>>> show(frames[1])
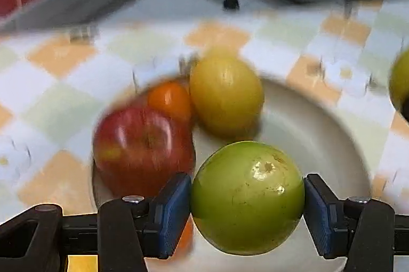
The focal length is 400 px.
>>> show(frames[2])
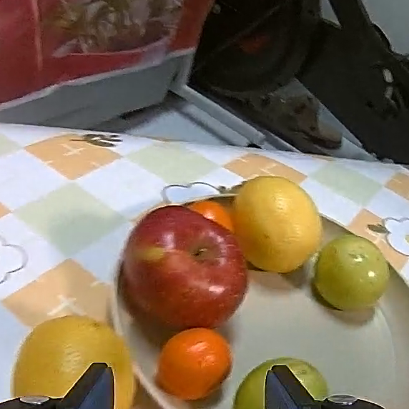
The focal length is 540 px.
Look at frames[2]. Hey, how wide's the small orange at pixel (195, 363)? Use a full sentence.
The small orange at pixel (195, 363) is approximately 3.6 cm in width.
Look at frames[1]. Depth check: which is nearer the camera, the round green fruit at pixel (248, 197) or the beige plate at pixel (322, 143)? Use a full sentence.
In the depth comparison of the round green fruit at pixel (248, 197) and the beige plate at pixel (322, 143), the closer one is the round green fruit.
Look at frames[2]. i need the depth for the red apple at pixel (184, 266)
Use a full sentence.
By my estimate, the red apple at pixel (184, 266) is 25.9 cm from the camera.
